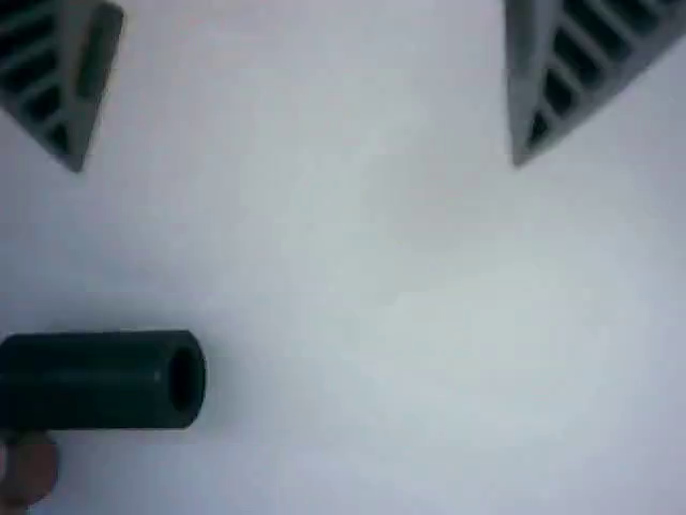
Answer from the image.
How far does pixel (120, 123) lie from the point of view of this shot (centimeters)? 17.5 cm
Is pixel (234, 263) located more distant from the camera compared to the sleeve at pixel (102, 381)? yes
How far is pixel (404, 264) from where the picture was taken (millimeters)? 182 mm
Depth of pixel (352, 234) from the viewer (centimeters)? 18.1 cm
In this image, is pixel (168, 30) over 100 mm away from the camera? yes
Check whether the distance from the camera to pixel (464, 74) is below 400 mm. yes
